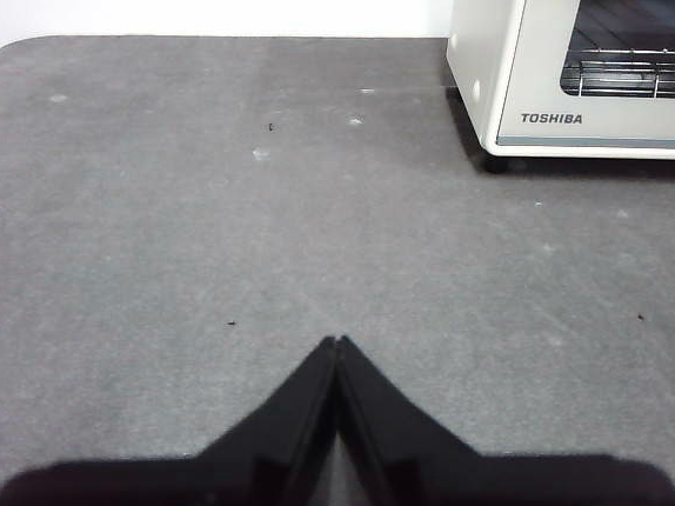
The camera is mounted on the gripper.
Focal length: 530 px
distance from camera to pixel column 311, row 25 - 68.3 centimeters
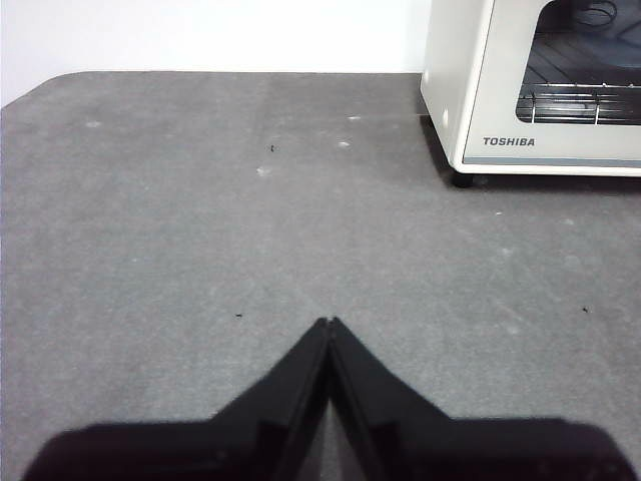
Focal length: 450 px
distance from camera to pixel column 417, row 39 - 67.9 centimeters
